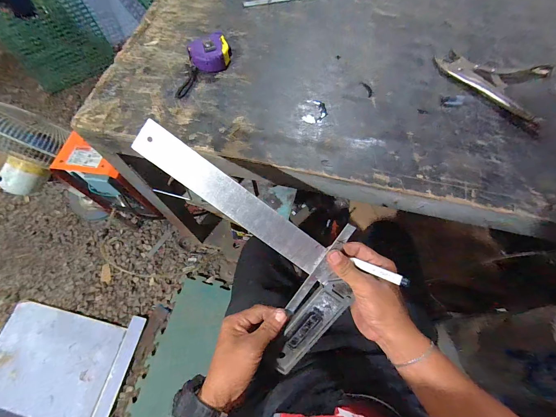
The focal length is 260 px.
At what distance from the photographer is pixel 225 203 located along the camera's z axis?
342 millimetres

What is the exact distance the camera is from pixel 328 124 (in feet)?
1.488

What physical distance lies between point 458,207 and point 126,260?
121.6 cm

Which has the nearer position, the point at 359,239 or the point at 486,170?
the point at 486,170

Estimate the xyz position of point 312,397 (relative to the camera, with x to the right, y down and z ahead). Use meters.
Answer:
(0.049, 0.268, 0.374)

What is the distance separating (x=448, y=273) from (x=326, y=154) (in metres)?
0.893

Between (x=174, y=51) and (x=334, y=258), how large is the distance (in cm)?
50.3

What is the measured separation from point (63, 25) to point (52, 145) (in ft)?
3.524

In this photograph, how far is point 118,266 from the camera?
114.7cm

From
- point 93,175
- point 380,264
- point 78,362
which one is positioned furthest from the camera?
point 78,362

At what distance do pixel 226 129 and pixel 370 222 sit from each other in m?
0.844

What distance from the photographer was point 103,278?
1132 mm

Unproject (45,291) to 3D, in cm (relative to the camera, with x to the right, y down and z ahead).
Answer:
(-97.5, 34.7, 110.8)

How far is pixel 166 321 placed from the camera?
103.9cm

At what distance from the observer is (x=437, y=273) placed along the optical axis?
41.11 inches

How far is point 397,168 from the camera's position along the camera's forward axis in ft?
1.389

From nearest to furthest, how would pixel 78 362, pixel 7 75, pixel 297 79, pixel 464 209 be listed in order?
pixel 464 209 → pixel 297 79 → pixel 78 362 → pixel 7 75

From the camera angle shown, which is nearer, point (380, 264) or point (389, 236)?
point (380, 264)

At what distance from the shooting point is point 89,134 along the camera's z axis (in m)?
0.459

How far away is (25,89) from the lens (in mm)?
1498

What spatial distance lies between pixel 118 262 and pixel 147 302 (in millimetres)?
225

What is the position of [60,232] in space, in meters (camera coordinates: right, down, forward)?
(-0.996, 0.108, 1.211)

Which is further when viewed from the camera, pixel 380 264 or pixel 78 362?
pixel 78 362
